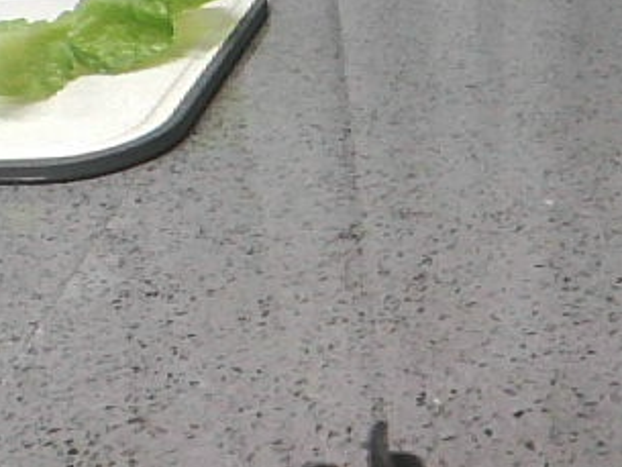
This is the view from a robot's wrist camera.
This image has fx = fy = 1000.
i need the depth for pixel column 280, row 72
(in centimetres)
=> About 46 centimetres
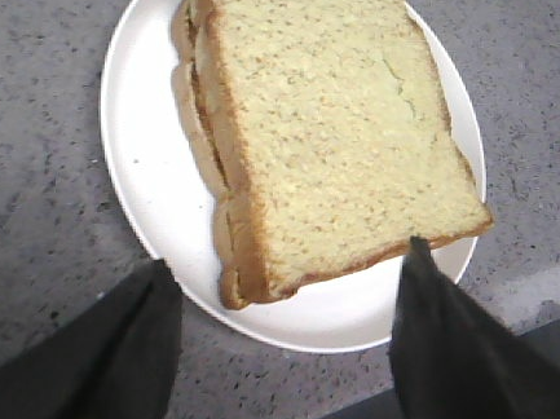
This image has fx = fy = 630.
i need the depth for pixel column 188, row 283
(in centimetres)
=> About 23 centimetres
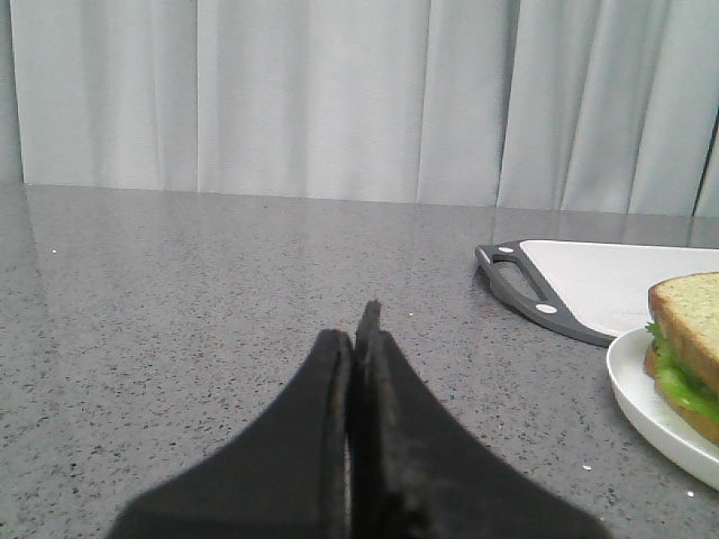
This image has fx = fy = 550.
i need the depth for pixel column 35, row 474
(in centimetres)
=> About 24 centimetres
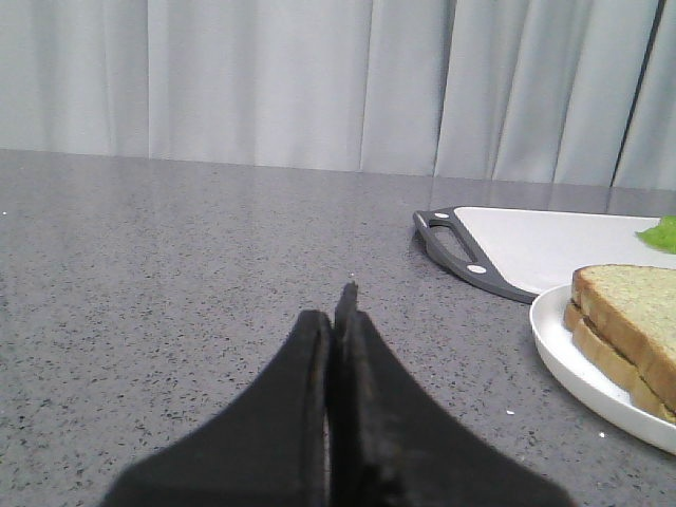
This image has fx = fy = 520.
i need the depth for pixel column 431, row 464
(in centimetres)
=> About 6 centimetres
